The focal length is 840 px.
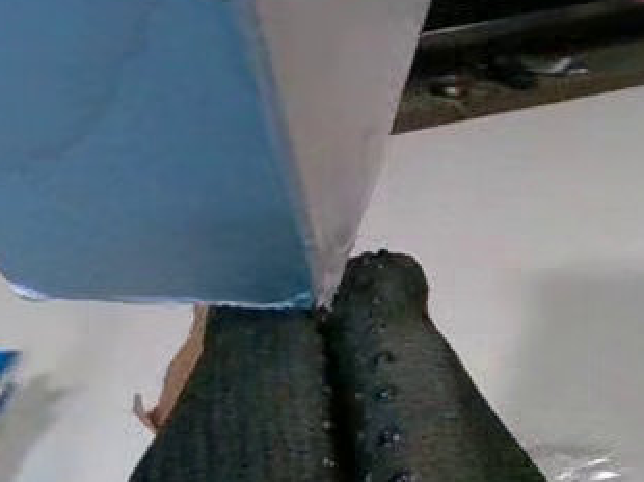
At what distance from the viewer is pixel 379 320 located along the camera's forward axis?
0.273ft

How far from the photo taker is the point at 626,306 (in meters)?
0.44

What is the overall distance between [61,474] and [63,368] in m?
0.10

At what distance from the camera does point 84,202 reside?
0.08 meters

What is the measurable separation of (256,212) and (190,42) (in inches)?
0.71

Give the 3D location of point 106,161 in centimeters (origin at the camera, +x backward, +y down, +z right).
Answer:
(-7.5, -0.7, -2.0)

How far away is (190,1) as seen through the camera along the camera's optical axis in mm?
61

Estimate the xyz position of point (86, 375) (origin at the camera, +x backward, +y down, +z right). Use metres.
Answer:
(-0.436, 0.071, -0.125)

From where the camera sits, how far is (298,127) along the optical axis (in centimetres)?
7.2

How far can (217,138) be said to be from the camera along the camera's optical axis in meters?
0.07

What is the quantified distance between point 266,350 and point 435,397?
0.058ft

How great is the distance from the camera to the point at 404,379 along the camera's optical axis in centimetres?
7.4

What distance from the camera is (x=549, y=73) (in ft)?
3.72

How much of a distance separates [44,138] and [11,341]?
1.441ft

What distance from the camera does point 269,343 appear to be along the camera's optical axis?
0.08m

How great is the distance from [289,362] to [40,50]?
35mm

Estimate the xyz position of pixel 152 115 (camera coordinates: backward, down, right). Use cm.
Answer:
(-7.0, -1.1, -1.4)
